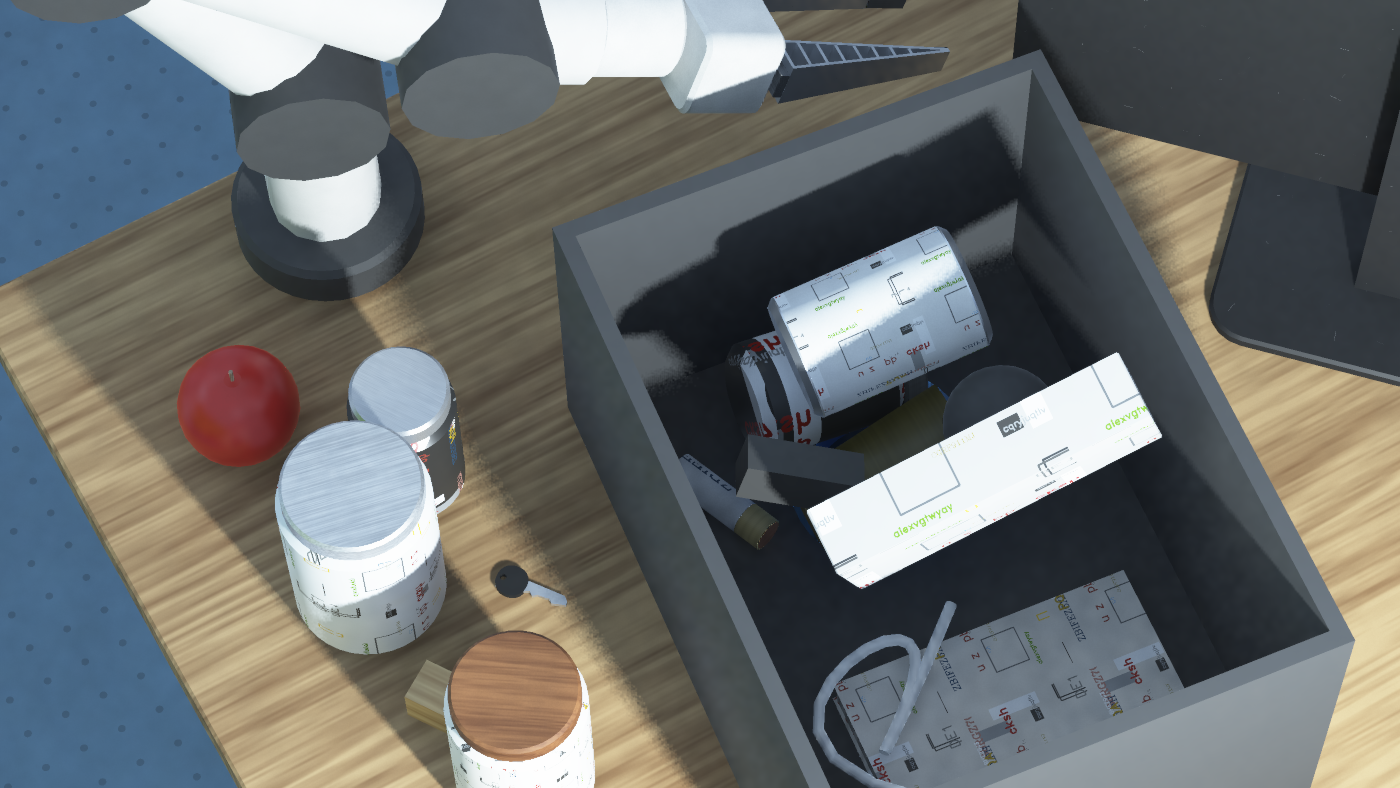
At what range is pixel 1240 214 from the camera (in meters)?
2.62

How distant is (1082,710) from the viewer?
2460 millimetres

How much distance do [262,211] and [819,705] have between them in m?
0.47

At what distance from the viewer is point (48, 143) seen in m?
3.53

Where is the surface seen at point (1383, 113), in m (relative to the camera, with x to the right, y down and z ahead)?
(0.396, -0.163, 2.473)

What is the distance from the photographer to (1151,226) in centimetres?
263.4

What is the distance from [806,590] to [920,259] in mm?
242

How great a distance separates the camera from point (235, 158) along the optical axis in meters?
3.52

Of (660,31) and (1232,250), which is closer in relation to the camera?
(660,31)

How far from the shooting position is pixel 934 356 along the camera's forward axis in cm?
239.1

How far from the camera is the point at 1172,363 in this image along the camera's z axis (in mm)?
2370

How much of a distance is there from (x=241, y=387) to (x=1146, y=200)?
22.56 inches

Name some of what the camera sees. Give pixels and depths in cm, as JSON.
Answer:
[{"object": "block", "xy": [429, 695], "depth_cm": 246.7}]

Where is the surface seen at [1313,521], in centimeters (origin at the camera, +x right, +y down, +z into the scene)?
(36.5, 7.6, 254.0)

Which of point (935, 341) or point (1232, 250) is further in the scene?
point (1232, 250)

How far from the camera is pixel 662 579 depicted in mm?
2463

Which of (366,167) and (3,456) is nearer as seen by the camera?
(366,167)

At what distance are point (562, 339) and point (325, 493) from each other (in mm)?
187
